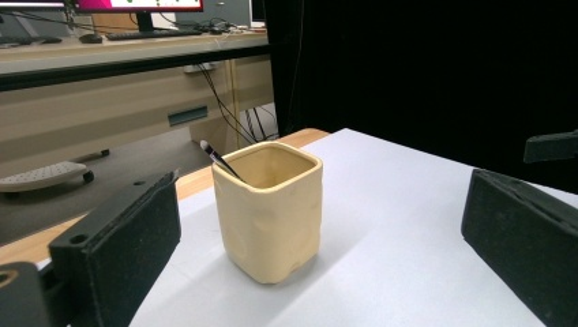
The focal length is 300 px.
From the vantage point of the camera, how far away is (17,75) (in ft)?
2.557

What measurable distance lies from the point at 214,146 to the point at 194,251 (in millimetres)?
1730

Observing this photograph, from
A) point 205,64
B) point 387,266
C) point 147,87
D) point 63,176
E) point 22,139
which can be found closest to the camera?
point 387,266

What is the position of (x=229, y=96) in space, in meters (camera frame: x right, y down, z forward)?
(-0.332, -0.375, 1.639)

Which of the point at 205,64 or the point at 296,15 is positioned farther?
the point at 205,64

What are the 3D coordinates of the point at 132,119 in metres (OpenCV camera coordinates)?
(-0.710, -0.202, 1.334)

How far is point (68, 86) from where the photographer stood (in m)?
1.124

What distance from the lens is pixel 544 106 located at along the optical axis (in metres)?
0.833

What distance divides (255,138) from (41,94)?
1.153 metres

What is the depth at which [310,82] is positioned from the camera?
4.708 ft

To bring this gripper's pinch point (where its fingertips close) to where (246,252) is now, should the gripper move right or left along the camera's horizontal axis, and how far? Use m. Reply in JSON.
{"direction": "left", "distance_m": 0.049}

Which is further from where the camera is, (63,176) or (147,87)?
(63,176)

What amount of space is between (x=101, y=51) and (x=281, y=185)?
4.089ft

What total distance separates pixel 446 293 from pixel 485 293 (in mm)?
36

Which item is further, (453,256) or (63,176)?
(63,176)

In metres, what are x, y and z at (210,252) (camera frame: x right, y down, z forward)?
(-0.085, 0.096, 0.320)

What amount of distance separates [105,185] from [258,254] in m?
1.721

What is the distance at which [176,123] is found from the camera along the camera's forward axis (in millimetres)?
1487

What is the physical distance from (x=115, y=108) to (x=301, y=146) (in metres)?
1.039

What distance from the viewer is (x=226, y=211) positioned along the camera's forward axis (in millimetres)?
263

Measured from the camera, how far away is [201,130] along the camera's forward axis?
203.7 cm

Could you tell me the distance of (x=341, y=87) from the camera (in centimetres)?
134.5

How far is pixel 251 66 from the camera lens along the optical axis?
166.9cm

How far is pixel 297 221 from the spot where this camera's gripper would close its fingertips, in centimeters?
15.1

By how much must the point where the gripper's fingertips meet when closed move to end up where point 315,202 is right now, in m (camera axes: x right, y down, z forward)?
(0.014, 0.028, 0.157)

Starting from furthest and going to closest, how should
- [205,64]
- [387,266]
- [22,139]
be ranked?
[205,64] → [22,139] → [387,266]

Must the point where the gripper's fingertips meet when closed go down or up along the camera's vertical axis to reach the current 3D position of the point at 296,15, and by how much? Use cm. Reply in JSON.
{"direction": "up", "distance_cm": 65.0}
